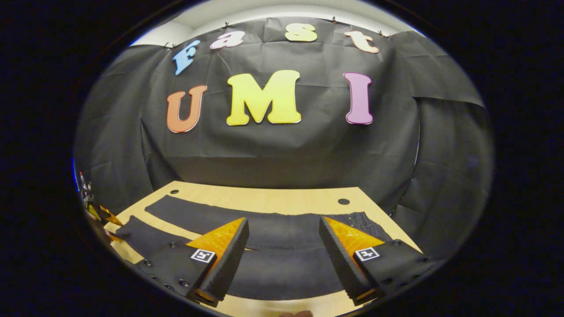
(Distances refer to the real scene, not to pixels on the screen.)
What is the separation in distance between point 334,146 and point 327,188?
0.826ft

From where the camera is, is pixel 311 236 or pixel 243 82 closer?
pixel 311 236

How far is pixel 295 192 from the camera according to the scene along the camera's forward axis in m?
0.675

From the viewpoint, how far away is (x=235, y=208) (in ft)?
1.700

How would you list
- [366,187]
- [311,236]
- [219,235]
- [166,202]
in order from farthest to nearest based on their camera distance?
[366,187] → [166,202] → [311,236] → [219,235]

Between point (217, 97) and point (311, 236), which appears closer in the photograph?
point (311, 236)

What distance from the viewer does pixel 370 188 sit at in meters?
0.714

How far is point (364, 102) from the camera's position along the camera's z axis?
1.793 ft

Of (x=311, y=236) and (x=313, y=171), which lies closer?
(x=311, y=236)

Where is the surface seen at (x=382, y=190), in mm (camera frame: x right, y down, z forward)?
(613, 202, 697)

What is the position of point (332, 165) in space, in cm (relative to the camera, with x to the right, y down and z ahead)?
(24.9, 1.9, 67.5)

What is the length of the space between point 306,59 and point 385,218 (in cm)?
85.9

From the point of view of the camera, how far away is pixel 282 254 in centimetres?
28.5

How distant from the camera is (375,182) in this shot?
0.700m

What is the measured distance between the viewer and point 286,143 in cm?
62.5

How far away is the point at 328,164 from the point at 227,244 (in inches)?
25.51

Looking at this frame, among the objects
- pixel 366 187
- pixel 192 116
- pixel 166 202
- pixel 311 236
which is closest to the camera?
pixel 311 236

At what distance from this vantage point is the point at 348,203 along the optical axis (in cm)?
54.1

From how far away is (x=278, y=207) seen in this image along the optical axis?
21.15 inches

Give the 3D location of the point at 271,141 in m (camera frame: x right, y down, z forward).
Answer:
(-0.051, -0.106, 0.623)

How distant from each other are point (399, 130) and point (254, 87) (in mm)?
793

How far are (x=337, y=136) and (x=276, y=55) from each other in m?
0.547

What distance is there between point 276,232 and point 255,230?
0.215 ft
